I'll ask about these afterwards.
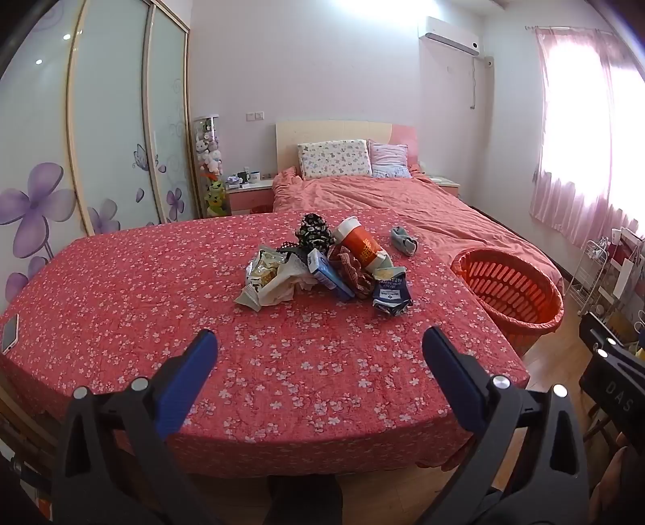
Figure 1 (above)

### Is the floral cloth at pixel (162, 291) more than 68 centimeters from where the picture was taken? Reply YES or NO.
NO.

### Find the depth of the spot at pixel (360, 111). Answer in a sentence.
I'd say 212 centimeters.

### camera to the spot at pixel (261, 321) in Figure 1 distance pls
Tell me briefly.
Depth: 31 centimeters.

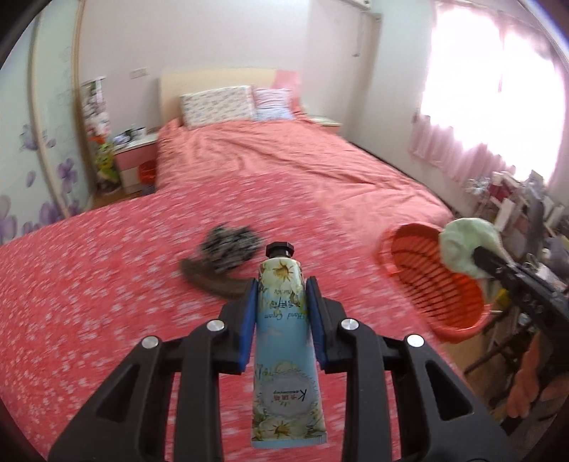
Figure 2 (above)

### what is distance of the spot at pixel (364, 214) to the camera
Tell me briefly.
Depth: 83 centimeters.

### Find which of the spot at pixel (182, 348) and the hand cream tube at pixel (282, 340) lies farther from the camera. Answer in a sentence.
The hand cream tube at pixel (282, 340) is further.

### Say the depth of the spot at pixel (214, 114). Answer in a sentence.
Its depth is about 164 centimeters.

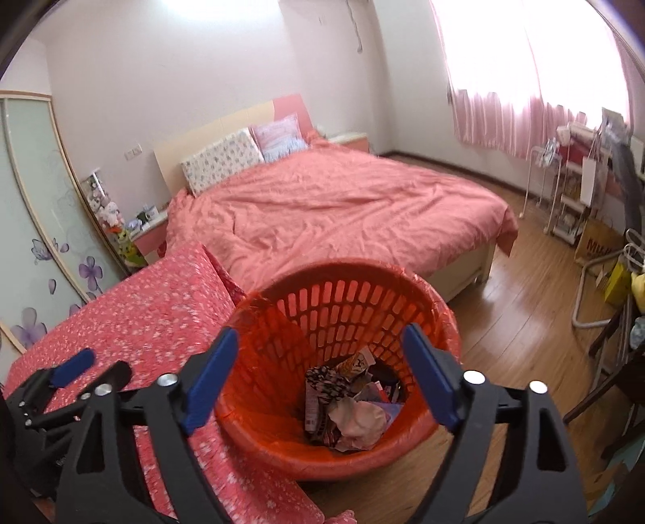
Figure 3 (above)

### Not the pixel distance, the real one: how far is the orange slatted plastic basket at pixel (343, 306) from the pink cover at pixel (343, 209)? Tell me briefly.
Approximately 66 centimeters.

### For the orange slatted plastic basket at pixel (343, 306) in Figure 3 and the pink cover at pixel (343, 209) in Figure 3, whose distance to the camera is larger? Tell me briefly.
Farther: the pink cover

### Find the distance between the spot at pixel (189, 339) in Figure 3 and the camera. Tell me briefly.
27 centimeters.

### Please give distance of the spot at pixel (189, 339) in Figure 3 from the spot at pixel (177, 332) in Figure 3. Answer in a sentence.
I'd say 3 centimeters.

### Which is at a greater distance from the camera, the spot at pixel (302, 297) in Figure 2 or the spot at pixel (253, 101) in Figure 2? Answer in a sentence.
The more distant is the spot at pixel (253, 101) in Figure 2.

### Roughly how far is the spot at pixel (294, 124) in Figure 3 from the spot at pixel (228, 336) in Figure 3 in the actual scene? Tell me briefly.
roughly 235 centimeters

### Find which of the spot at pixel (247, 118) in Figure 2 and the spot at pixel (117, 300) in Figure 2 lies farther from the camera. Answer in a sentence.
It would be the spot at pixel (247, 118) in Figure 2.

